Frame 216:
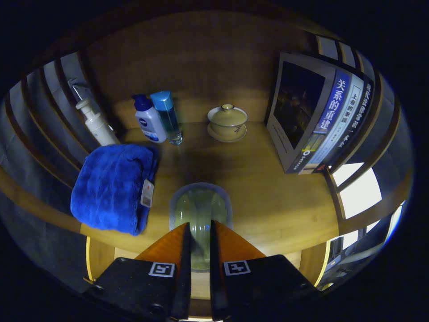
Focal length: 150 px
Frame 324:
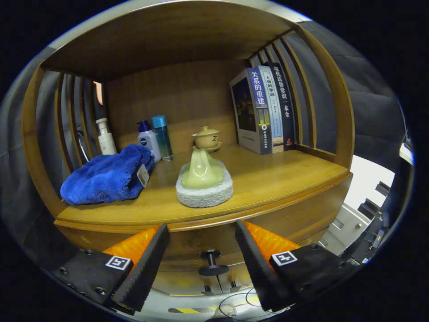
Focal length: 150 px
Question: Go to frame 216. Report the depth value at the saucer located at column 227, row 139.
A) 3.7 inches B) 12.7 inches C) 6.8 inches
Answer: B

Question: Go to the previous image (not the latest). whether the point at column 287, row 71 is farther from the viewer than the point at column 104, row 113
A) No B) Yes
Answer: A

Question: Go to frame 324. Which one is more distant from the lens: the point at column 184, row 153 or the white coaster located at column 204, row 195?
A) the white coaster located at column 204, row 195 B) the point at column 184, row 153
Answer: B

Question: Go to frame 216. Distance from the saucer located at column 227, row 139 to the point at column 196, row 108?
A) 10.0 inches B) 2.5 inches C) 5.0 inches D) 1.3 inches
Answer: C

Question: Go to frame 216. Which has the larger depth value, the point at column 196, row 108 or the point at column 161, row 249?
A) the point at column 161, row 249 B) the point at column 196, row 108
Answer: B

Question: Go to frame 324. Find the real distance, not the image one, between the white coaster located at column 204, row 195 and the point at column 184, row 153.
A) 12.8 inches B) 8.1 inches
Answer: A

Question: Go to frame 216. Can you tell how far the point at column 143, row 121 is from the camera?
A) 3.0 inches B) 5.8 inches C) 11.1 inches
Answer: C

